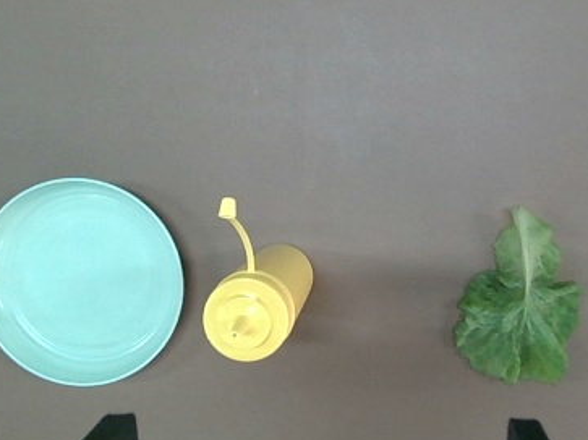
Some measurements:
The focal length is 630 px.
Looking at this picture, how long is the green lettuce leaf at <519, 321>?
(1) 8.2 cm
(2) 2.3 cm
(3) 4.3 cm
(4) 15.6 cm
4

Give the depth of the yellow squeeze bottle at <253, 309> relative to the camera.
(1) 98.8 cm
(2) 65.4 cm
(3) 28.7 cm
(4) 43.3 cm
4

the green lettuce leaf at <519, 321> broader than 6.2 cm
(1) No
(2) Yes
2

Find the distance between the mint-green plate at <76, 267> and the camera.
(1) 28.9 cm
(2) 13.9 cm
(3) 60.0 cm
3

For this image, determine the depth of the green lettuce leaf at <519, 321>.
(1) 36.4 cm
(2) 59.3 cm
2

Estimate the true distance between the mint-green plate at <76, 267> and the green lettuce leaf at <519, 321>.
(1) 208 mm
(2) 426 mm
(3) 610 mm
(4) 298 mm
2

